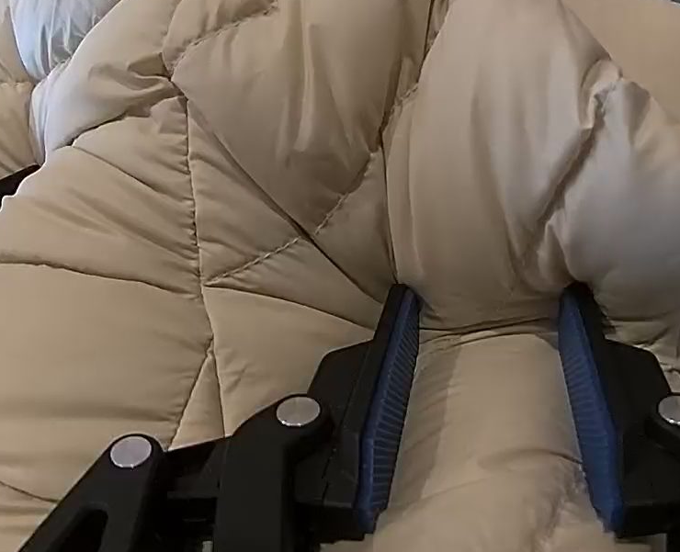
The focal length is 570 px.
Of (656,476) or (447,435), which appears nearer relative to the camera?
(656,476)

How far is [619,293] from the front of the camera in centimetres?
9.7

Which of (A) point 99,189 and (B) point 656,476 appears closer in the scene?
(B) point 656,476

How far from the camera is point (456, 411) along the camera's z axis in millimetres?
99

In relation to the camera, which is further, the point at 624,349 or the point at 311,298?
the point at 311,298

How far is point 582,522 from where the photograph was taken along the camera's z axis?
0.074 meters

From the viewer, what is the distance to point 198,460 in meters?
0.087

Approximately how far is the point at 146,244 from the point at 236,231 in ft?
0.068

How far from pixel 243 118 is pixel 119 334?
0.167 feet

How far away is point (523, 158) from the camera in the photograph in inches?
3.59

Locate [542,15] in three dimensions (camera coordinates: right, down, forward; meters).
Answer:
(0.036, -0.047, 0.089)

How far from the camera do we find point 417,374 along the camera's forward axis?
0.367 ft

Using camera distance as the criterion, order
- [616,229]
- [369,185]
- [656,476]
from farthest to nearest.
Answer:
[369,185], [616,229], [656,476]

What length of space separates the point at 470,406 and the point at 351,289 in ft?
0.121

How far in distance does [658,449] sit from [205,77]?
0.104 metres

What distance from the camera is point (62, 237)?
0.117m

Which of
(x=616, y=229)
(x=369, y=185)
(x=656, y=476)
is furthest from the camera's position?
(x=369, y=185)

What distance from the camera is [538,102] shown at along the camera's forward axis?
0.088 meters

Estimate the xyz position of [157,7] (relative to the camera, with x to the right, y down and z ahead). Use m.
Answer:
(-0.045, -0.058, 0.115)

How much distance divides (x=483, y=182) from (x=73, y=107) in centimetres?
10.2

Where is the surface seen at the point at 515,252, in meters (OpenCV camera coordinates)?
(0.032, -0.004, 0.101)

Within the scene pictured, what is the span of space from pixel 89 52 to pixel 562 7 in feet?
0.368

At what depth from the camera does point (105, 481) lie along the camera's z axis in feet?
0.247
